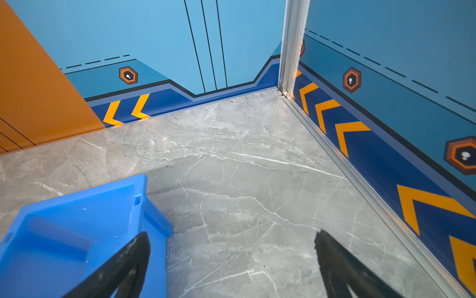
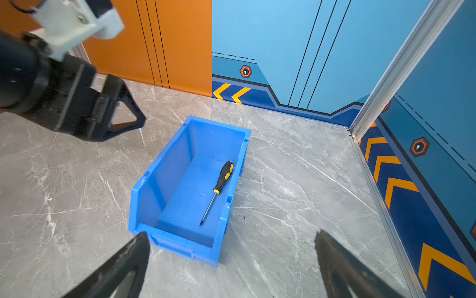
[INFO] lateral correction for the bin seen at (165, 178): 12.8 centimeters to the left.
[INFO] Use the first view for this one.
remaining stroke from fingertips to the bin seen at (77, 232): 10.8 centimeters.
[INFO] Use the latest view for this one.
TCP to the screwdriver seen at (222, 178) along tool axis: 25.5 centimeters.
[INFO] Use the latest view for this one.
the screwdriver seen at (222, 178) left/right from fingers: 2.1 centimeters to the left.
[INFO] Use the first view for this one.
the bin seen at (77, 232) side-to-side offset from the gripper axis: 23.1 centimeters to the left.
